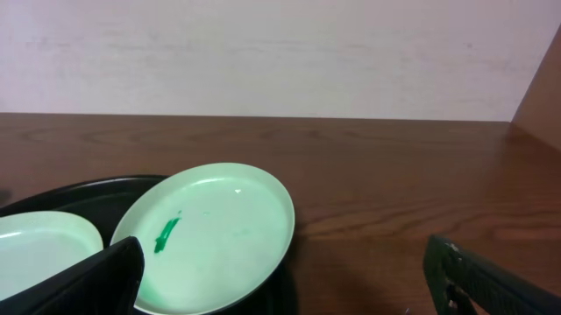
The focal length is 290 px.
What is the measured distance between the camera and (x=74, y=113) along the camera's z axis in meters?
0.60

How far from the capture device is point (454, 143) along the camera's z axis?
0.52 m

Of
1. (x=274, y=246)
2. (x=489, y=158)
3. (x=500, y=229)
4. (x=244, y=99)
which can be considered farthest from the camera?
(x=244, y=99)

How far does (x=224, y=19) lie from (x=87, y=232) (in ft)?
1.32

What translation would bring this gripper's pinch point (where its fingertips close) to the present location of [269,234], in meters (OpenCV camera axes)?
(-0.008, 0.044, 0.195)

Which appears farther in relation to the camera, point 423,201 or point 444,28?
point 444,28

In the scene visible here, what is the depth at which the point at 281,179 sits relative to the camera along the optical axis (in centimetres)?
41.0

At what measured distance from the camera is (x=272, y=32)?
519 millimetres

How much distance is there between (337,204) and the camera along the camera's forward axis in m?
0.37

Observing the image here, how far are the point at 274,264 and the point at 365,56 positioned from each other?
44.1 cm

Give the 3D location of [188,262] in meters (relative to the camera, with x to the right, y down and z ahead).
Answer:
(-0.087, 0.103, 0.277)

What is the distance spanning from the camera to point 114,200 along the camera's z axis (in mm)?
354

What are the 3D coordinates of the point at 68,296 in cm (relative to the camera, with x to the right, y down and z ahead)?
(-4.8, 3.2, 6.4)

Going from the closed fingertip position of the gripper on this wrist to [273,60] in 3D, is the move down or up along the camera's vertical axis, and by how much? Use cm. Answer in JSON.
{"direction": "up", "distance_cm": 21.8}

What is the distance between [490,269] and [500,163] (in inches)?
19.95

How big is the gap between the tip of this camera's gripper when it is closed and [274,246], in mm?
188

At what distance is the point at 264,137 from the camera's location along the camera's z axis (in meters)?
0.52

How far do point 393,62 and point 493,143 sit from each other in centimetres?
24.1

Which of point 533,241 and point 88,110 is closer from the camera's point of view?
point 533,241

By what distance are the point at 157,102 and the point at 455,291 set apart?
0.60 meters

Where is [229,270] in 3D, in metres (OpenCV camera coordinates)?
(-0.046, 0.107, 0.265)

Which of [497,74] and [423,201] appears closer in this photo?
[423,201]

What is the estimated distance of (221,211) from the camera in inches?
12.62

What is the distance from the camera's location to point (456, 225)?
13.27 inches

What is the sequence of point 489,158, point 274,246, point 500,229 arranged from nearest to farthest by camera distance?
point 274,246 → point 500,229 → point 489,158

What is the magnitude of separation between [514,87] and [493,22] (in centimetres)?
14.8

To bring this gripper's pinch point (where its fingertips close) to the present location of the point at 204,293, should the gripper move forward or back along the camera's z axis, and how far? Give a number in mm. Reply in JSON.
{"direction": "forward", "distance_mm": 156}
